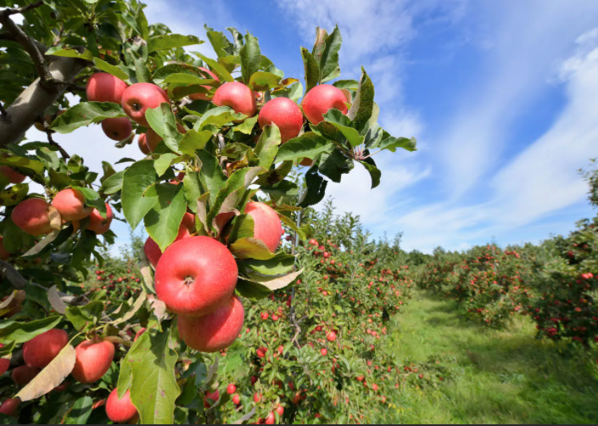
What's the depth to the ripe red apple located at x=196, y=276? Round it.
29 cm
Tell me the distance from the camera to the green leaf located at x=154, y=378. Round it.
32 cm
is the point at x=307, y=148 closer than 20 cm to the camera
no
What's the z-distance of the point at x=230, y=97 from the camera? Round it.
39 cm
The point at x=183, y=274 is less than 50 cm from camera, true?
yes
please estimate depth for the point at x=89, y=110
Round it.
42 cm
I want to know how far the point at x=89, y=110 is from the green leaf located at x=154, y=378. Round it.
33 cm
